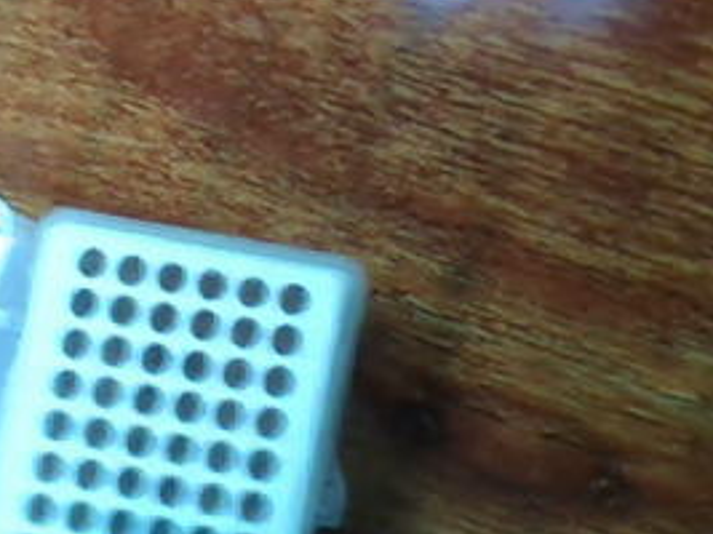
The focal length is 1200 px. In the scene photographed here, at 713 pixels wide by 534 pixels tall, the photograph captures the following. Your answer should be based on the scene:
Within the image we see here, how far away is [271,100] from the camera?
366 mm

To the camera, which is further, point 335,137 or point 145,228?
point 335,137

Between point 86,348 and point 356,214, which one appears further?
point 356,214

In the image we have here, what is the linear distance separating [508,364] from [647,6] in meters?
0.115

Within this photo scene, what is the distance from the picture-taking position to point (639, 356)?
1.199 feet

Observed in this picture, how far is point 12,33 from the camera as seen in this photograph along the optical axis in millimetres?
362

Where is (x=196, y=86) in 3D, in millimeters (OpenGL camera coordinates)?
(-49, 55, -365)

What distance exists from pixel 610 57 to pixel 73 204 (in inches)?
6.58

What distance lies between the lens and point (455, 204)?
366 millimetres

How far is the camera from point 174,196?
0.361 m

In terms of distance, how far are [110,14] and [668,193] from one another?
176 mm

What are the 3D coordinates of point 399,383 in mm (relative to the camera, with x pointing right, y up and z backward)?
(12, -34, -360)

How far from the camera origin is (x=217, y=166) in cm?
36.3

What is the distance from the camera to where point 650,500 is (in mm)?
362

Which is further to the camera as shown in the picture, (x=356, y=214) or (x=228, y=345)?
(x=356, y=214)

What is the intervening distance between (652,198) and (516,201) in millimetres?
40

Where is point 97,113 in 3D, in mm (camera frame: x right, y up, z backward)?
(-79, 47, -362)

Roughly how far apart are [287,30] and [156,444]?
0.139 metres

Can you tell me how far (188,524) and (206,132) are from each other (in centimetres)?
12.5

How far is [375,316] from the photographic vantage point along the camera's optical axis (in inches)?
14.24

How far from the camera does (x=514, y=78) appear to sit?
371 millimetres
